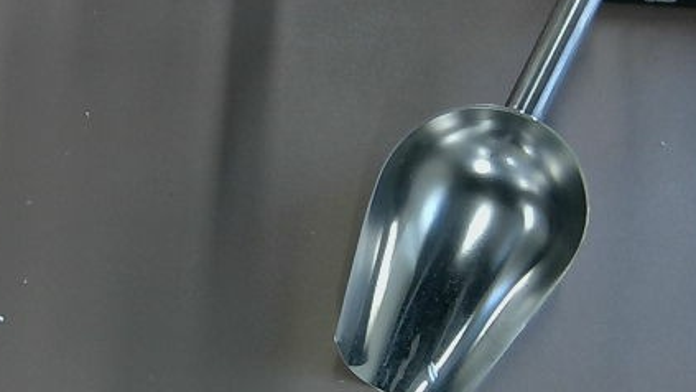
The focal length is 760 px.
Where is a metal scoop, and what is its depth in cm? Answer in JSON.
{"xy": [474, 223], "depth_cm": 36.9}
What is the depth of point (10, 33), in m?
0.43
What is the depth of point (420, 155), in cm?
36.3
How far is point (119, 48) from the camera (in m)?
0.42
